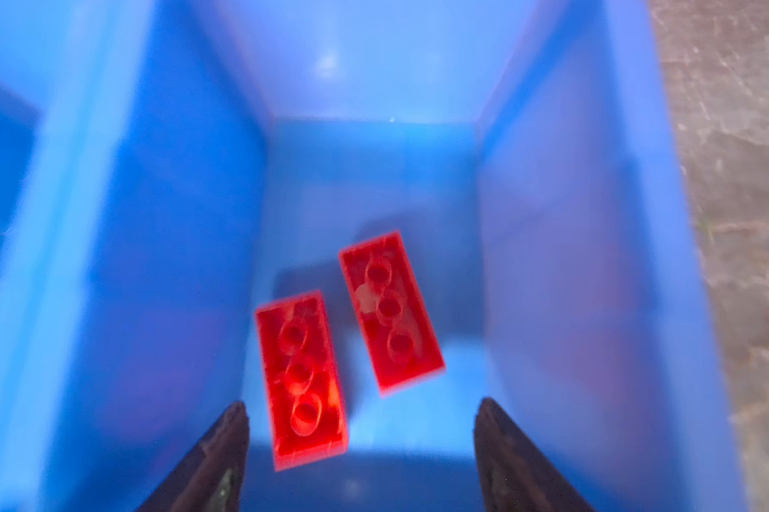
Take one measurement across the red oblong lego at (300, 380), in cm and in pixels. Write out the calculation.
Physical size ≈ 3.3 cm
Edges: (266, 385), (338, 375)
Size in the image = sqrt((338 - 266)^2 + (385 - 375)^2) = 73 px
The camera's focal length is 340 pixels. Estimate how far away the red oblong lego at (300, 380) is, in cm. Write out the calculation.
Depth = focal length * physical size / size in the image = 340 * 3.3 / 73 = 15.4 cm
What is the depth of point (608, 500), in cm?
8.6
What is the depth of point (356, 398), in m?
0.17
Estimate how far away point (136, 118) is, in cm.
9.3
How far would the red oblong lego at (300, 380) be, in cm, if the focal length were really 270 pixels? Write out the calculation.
Depth = focal length * physical size / size in the image = 270 * 3.3 / 73 = 12.2 cm
